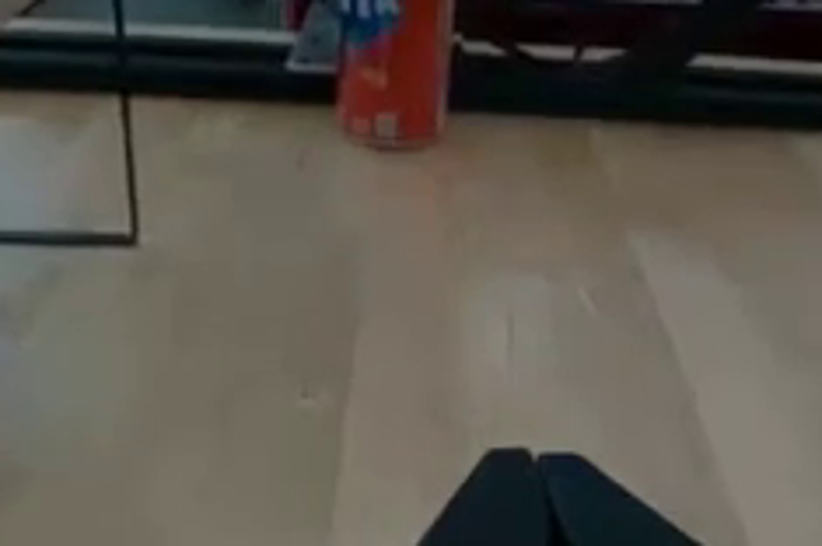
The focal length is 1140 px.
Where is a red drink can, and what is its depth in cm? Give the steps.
Pixel: (393, 33)
Edge pixels: (341, 31), (449, 31)
Apparent size = 449 − 341 = 108 px
True size ≈ 6.1 cm
Distance = focal length × true size ÷ apparent size = 1140 × 6.1 ÷ 108 = 64.4 cm
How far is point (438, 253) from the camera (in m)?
0.549
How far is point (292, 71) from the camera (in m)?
0.740
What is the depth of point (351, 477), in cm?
38.5
